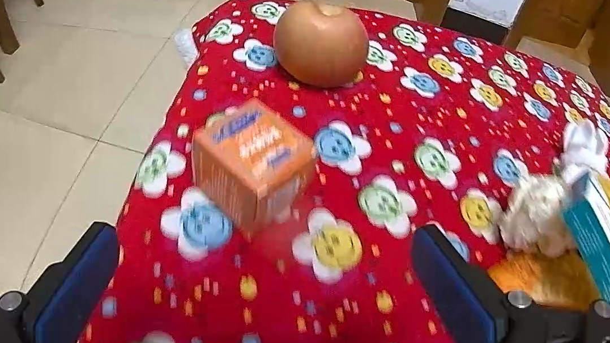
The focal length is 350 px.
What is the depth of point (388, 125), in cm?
25.0
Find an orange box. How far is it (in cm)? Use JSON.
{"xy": [252, 173], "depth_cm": 15.8}
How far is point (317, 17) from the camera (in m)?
0.24
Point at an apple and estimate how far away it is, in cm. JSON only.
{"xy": [321, 43], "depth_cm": 24.3}
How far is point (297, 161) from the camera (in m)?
0.17
